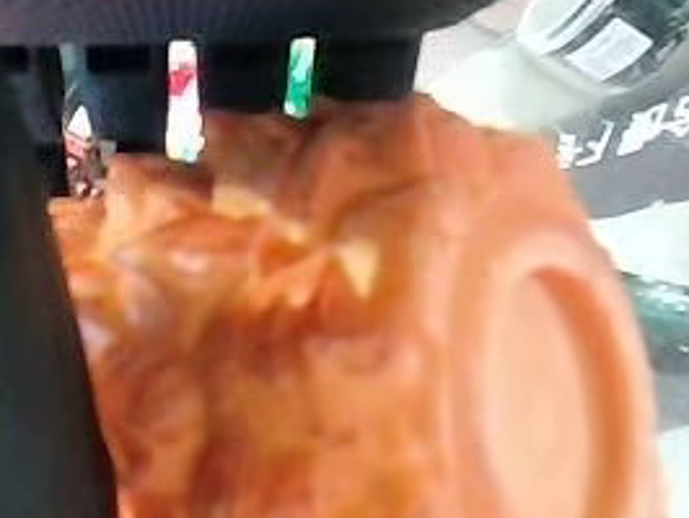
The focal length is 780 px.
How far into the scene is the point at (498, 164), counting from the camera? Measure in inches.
approx. 3.7 in

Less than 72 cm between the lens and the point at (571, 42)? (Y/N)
Y

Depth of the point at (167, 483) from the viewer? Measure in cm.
approx. 7.7 cm

